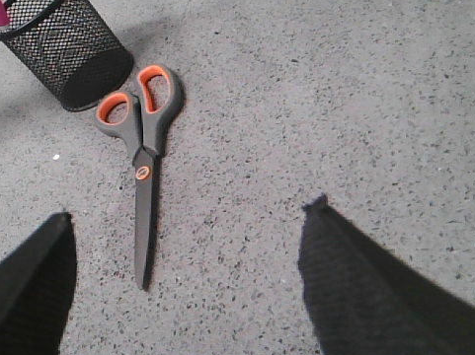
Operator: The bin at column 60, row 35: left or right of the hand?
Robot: left
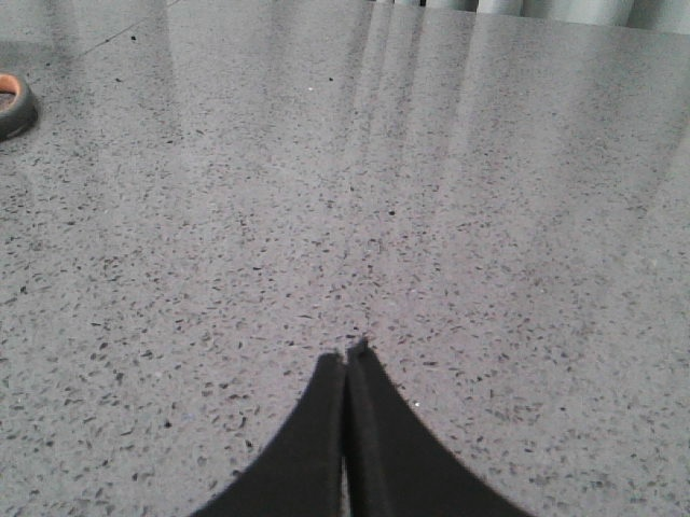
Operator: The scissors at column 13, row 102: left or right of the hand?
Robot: left
